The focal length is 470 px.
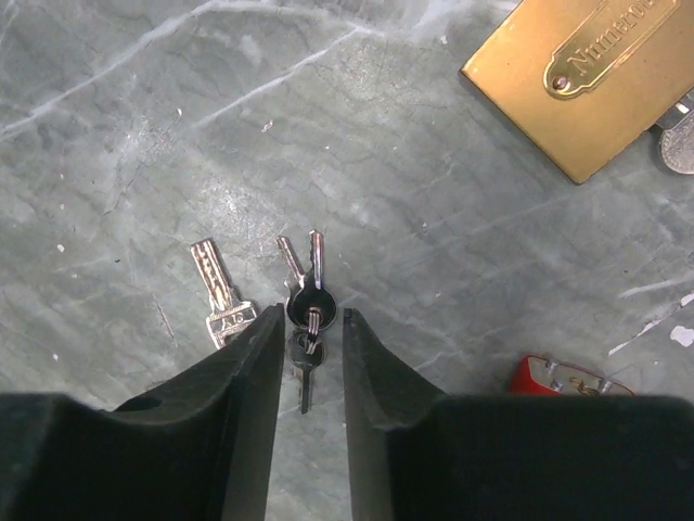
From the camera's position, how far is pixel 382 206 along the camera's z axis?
14.8cm

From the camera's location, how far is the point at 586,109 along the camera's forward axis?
0.12 meters

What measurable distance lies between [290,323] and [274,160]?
0.180 feet

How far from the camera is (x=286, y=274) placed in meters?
0.16

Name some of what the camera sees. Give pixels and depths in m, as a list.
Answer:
- silver key (225, 299): 0.161 m

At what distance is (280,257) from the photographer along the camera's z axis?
15.6cm

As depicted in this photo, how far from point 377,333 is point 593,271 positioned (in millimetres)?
69

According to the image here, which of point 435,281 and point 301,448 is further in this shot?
point 301,448

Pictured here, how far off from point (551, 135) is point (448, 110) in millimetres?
30

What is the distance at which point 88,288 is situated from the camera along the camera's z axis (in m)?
0.17

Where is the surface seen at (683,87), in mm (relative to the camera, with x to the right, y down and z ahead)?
(82, -42, 117)

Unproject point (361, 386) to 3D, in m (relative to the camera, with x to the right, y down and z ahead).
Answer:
(0.002, 0.022, 0.084)

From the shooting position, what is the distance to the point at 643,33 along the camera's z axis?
0.12 m

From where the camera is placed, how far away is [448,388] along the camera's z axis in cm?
16.0

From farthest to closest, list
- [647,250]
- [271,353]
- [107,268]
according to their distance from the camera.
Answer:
[107,268] → [647,250] → [271,353]

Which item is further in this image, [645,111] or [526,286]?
[526,286]

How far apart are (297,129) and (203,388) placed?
0.296 feet

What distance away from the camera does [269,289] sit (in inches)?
6.28
